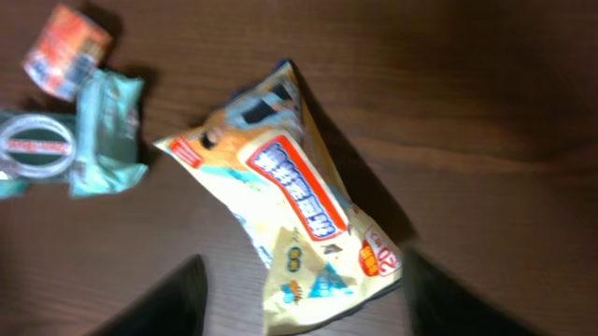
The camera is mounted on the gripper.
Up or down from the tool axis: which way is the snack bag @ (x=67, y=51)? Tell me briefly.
Shift up.
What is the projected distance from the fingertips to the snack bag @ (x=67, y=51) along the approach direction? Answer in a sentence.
In the pointing direction, the distance still to close between the jaws and the snack bag @ (x=67, y=51) is 21.2 centimetres.
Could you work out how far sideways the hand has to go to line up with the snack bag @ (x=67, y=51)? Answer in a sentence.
Relative to the jaws, the side-to-side position of the snack bag @ (x=67, y=51) is 20.5 centimetres to the left.
